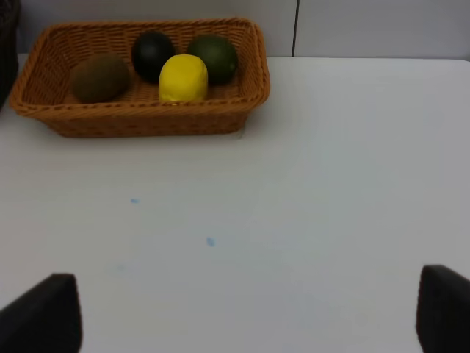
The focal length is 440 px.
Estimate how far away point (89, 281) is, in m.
0.410
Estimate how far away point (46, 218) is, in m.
0.461
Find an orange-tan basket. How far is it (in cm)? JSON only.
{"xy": [146, 120], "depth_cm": 50.5}
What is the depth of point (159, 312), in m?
0.388
